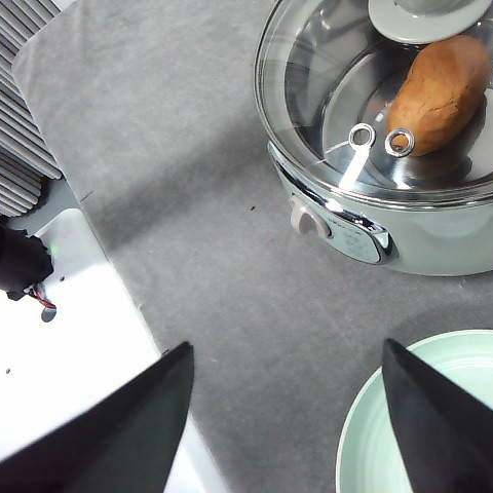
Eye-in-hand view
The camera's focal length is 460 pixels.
Hey, quick question: would the orange-brown potato be narrow enough for the gripper if the fingers open to 0.081 metres? Answer: yep
Please say which way the orange-brown potato must be moved horizontally for it to be centred in this photo. Answer: left
